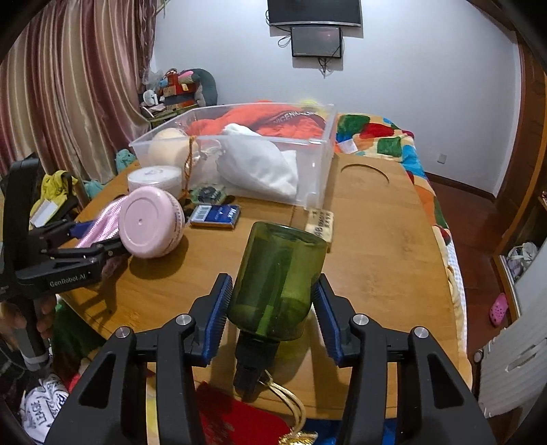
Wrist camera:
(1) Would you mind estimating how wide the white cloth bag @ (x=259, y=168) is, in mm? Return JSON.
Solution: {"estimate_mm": 83}
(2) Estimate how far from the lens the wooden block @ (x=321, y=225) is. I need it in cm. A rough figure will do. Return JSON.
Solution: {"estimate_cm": 18}
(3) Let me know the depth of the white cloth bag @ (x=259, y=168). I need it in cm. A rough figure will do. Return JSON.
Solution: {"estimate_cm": 20}
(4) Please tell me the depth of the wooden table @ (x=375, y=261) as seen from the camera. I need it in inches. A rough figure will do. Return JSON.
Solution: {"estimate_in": 6}
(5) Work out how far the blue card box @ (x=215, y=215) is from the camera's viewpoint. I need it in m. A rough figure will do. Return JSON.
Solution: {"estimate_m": 0.20}
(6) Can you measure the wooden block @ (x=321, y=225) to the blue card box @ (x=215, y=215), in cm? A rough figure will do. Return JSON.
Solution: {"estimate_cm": 10}
